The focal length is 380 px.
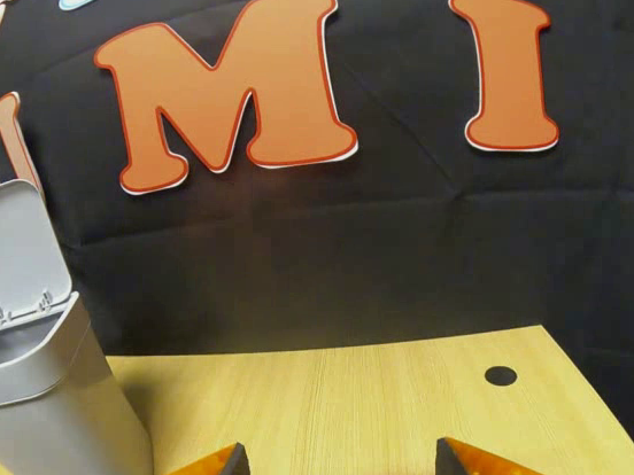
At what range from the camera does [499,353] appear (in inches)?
22.97

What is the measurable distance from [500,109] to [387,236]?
0.939ft

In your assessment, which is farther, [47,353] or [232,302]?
[232,302]

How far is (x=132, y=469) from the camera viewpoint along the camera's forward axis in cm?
34.7

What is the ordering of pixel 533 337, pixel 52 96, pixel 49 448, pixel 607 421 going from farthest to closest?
1. pixel 533 337
2. pixel 52 96
3. pixel 607 421
4. pixel 49 448

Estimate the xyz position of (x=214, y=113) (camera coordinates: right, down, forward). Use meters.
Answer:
(-0.143, -0.203, 0.482)

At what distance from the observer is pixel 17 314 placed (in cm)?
39.1

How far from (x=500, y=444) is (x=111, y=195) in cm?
72.8

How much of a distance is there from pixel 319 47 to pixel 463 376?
2.023 ft

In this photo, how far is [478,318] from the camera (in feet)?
2.031

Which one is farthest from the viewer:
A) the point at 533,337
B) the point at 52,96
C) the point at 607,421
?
the point at 533,337

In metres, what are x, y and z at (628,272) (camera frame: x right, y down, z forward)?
(0.631, 0.047, 0.551)

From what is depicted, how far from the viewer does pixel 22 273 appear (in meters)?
0.388

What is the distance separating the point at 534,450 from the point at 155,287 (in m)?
0.680

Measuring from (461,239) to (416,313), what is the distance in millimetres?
172

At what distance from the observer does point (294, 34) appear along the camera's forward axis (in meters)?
0.441

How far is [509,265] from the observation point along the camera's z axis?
57.2 centimetres

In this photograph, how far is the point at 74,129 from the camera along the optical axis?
19.39 inches

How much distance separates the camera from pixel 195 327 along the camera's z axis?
2.115ft

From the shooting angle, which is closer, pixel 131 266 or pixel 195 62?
pixel 195 62

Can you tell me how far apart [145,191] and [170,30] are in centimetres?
29.1

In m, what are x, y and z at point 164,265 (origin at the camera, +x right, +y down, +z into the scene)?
(-0.259, 0.047, 0.592)

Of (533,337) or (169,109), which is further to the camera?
(533,337)
